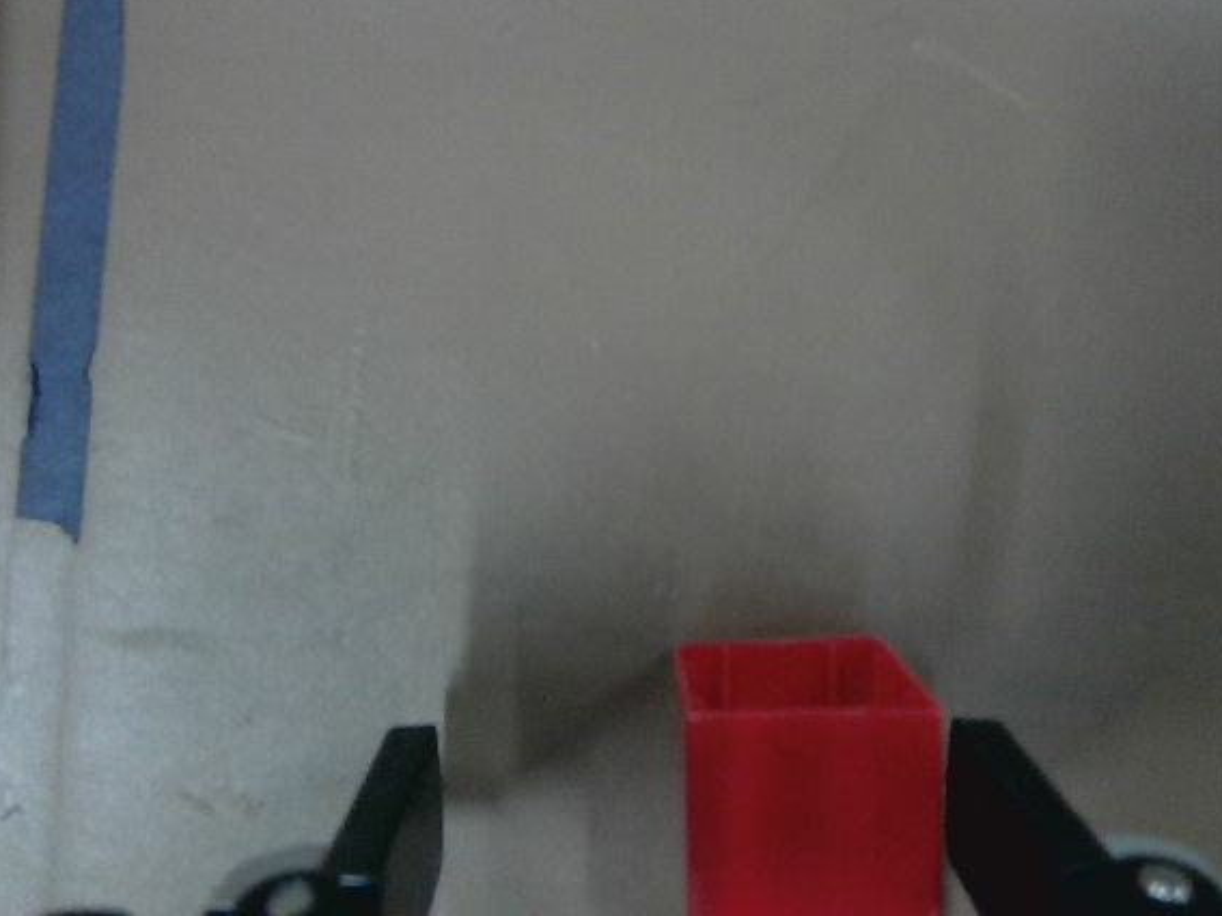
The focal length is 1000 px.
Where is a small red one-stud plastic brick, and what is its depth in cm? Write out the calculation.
Location: (811, 733)
Edges: (686, 776), (940, 776)
Size in pixels = 940 − 686 = 254 px
Actual size ≈ 3.1 cm
Distance = focal length × actual size ÷ size in pixels = 1000 × 3.1 ÷ 254 = 12.2 cm
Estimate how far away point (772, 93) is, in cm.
14.8
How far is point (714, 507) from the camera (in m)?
0.15
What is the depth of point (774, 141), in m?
0.15
